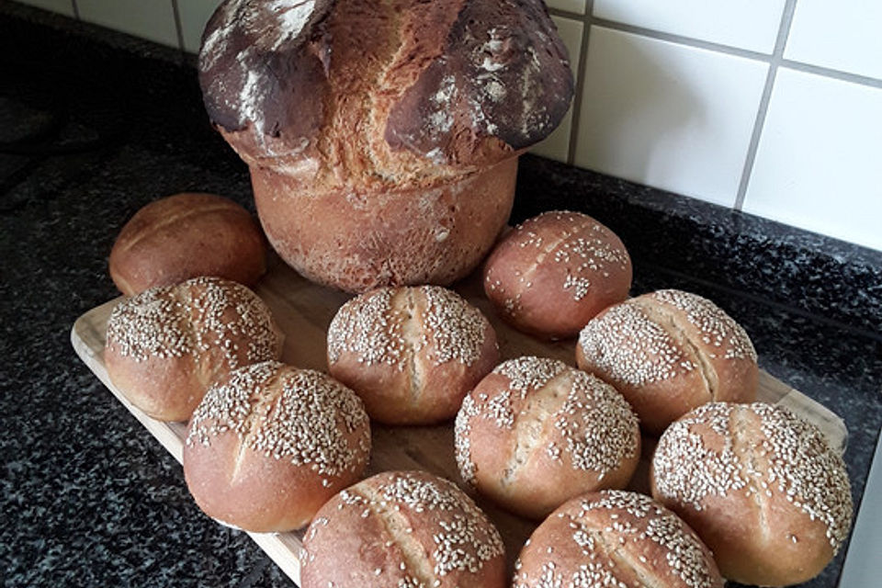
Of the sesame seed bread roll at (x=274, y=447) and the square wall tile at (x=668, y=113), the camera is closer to the sesame seed bread roll.
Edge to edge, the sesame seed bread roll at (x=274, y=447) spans 8.5 cm.
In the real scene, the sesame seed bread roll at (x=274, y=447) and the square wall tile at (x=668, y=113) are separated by 34.0 cm, point to point.
